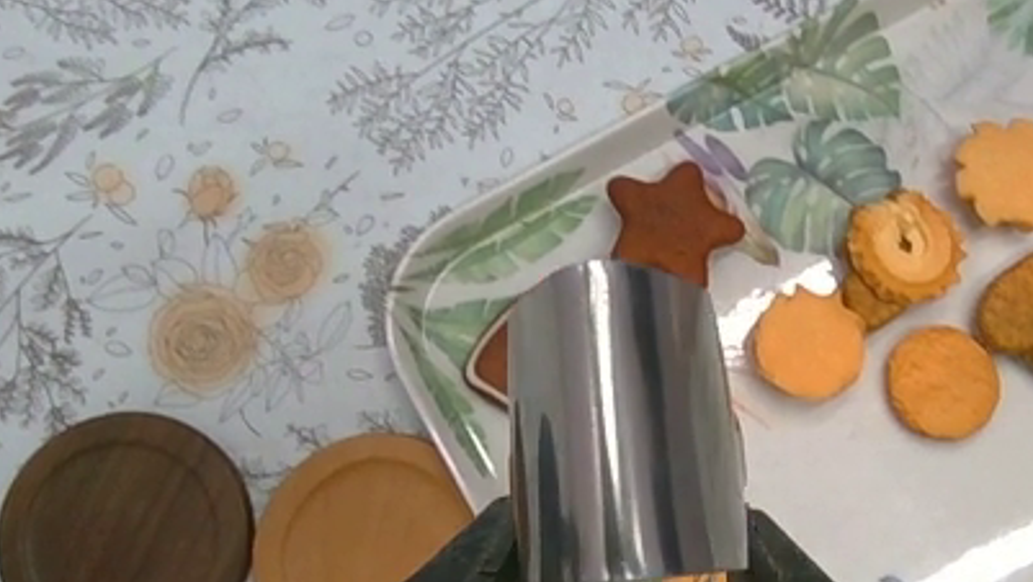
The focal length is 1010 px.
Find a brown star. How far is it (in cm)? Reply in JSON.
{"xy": [676, 227], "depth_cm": 36.4}
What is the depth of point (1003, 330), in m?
0.37
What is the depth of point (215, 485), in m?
0.36
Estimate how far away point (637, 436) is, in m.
0.14
